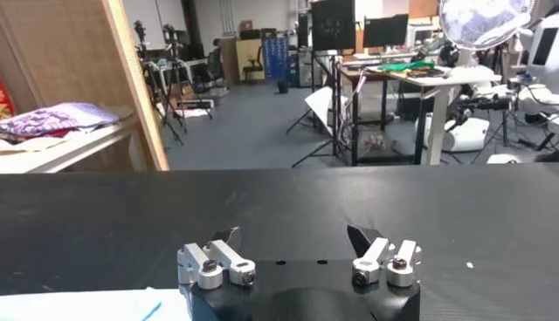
pixel (427, 195) camera distance = 43 centimetres
pixel (273, 114) camera distance = 423 centimetres
pixel (188, 156) camera distance = 301 centimetres
pixel (101, 85) camera distance = 136 centimetres
pixel (270, 162) camera distance = 267 centimetres
pixel (542, 239) camera distance = 33 centimetres
camera-to-pixel (497, 172) distance = 47 centimetres
